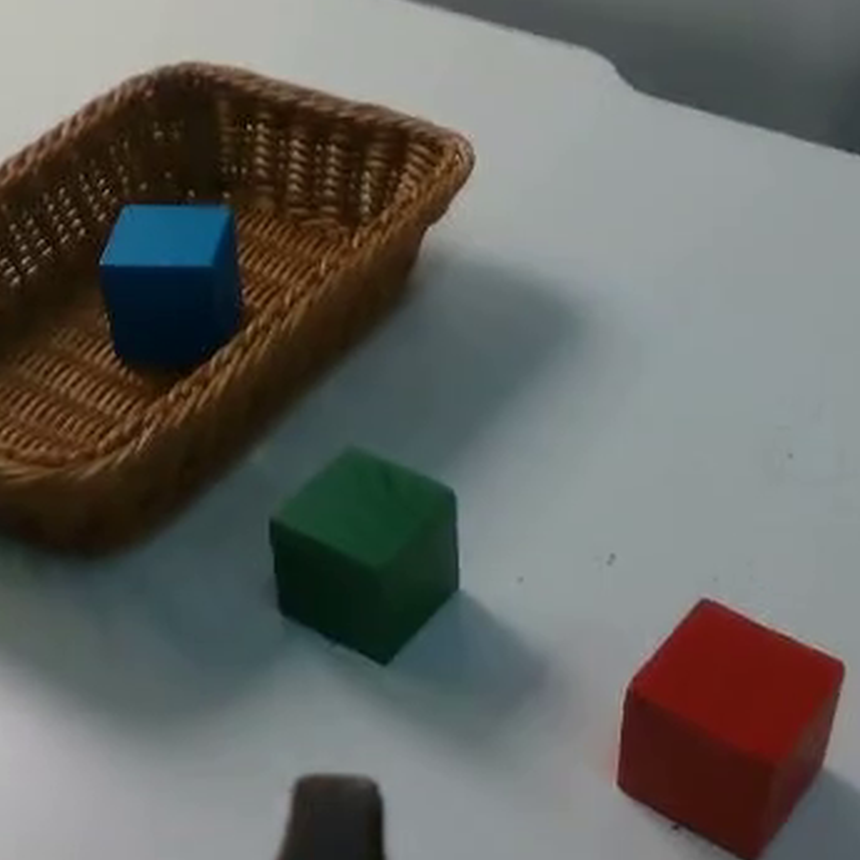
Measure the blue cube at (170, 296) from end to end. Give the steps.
Real size ≈ 7.3 cm
Edge pixels: (170, 205), (170, 367)
Size in the image = 367 - 205 = 162 px
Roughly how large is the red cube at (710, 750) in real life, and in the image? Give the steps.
Real size ≈ 6.8 cm
Edge pixels: (674, 818), (774, 634)
Size in the image = sqrt((774 - 674)^2 + (818 - 634)^2) = 209 px
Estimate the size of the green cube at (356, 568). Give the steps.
Real size ≈ 6.9 cm
Edge pixels: (323, 634), (406, 469)
Size in the image = sqrt((406 - 323)^2 + (634 - 469)^2) = 185 px
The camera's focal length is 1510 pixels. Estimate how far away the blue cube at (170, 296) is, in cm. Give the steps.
Distance from the camera = focal length * real size / size in the image = 1510 * 7.3 / 162 = 68.0 cm
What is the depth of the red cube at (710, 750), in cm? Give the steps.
Distance from the camera = focal length * real size / size in the image = 1510 * 6.8 / 209 = 49.1 cm
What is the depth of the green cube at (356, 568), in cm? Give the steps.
Distance from the camera = focal length * real size / size in the image = 1510 * 6.9 / 185 = 56.3 cm
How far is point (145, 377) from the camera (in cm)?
68.6
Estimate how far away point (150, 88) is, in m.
0.780
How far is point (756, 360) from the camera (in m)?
0.679
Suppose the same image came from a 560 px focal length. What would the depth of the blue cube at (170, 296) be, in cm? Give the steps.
Distance from the camera = focal length * real size / size in the image = 560 * 7.3 / 162 = 25.2 cm
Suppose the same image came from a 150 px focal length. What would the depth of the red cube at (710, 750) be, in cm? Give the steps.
Distance from the camera = focal length * real size / size in the image = 150 * 6.8 / 209 = 4.9 cm
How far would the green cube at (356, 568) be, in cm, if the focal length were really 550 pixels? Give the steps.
Distance from the camera = focal length * real size / size in the image = 550 * 6.9 / 185 = 20.5 cm
